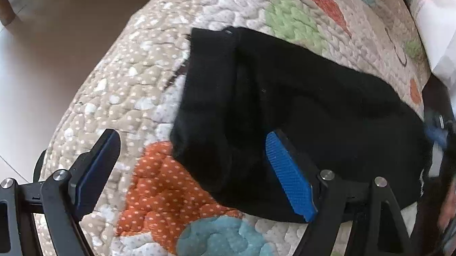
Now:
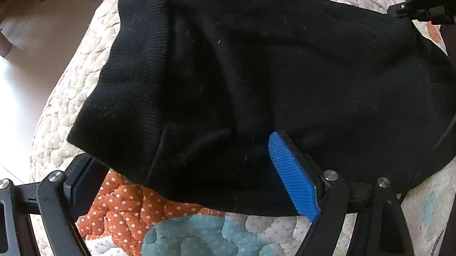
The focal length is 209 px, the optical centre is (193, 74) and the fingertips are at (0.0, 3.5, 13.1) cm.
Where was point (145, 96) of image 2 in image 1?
[215, 127]
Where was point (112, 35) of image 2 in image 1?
[162, 54]
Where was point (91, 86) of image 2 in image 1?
[140, 99]
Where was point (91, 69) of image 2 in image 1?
[139, 81]
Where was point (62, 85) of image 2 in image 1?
[95, 85]
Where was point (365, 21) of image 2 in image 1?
[360, 84]
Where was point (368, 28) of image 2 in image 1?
[361, 90]
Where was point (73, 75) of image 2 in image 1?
[111, 79]
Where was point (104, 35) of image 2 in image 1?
[152, 50]
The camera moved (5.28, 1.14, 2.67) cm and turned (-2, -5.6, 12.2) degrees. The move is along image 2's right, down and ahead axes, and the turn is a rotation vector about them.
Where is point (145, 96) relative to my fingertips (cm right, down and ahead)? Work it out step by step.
Same point in image 1: (215, 127)
Lens distortion: small
With the camera's turn undone = (215, 127) rotated by (2, 5.6, -12.2) degrees = (246, 112)
Disparity in x = 246 − 145 = 101 px
Pixels from centre = 246 − 193 = 53 px
Depth = (focal length × move right − pixels from centre × move ahead) ÷ disparity = (209 × 5.28 − 53 × 2.67) ÷ 101 = (1103.52 − 141.51) ÷ 101 = 962.01 ÷ 101 = 9.5 cm
Right of the camera = (x − centre x) × depth ÷ focal length = (145 − 193) × 9.5 ÷ 209 = -2.2 cm
Down from the camera = (y − centre y) × depth ÷ focal length = (96 − 74) × 9.5 ÷ 209 = 1.0 cm
Offset = (right, down, depth) − fingertips = (-2.2, 1.0, 9.5) − (0.0, 3.5, 13.1) = (-2.2, -2.5, -3.6) cm
Would the fingertips close on that exact spot? no
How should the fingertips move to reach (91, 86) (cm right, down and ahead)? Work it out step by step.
Same point in image 1: (140, 99)
Lens distortion: too large to triangulate
Depth by eye ≈ 14.2 cm
Right of the camera ≈ -7.5 cm
Down from the camera ≈ 0.9 cm
Offset = (right, down, depth) − fingertips = (-7.5, 0.9, 14.2) − (0.0, 3.5, 13.1) = (-7.5, -2.6, 1.1) cm
Would the fingertips close on that exact spot? no
